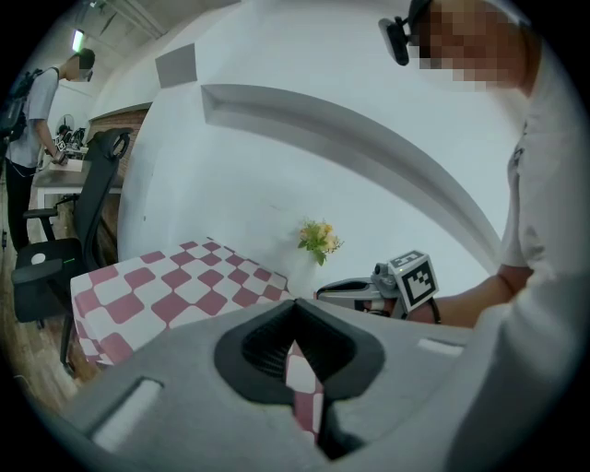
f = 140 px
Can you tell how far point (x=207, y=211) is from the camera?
65.8 cm or so.
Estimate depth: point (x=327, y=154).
Around 55.7 cm.
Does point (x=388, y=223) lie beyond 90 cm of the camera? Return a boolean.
False
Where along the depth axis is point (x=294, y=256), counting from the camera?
Depth: 64.1 cm.
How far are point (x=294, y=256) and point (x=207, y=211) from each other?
roughly 50.9 cm
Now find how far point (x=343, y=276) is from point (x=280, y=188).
About 50.2 cm, straight-line.
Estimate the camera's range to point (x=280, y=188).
It's about 60.2 cm away.
